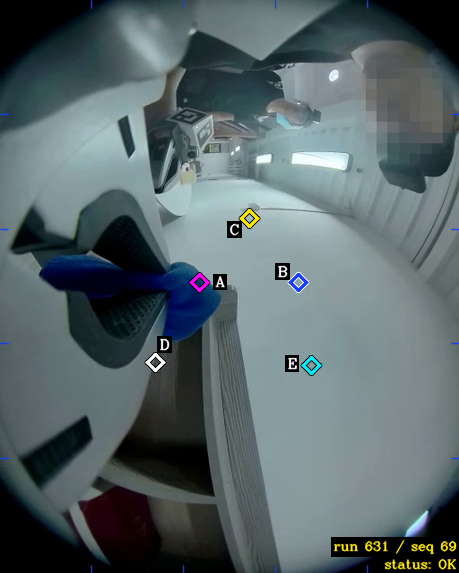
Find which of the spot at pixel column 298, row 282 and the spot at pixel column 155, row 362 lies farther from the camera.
spot at pixel column 298, row 282
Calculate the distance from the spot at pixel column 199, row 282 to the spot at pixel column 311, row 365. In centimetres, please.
32
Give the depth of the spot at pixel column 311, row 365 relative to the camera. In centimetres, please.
27
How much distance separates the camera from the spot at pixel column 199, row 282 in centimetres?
12
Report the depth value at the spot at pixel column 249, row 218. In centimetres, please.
94
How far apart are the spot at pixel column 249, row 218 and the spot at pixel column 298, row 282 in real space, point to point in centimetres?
70
